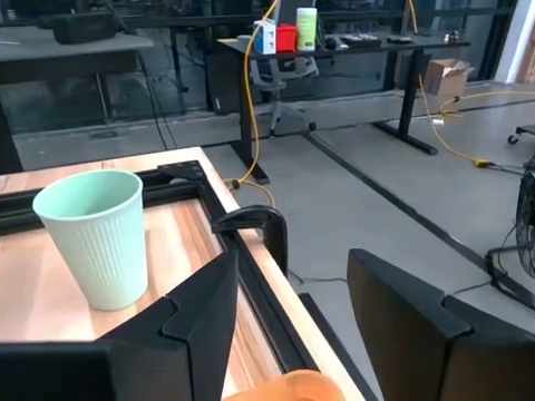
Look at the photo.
Lining my fingers up with the green cup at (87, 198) takes a sideways move of 0.167 m left.
Along the gripper's pointing direction, the green cup lies ahead of the fingertips by 0.202 m.
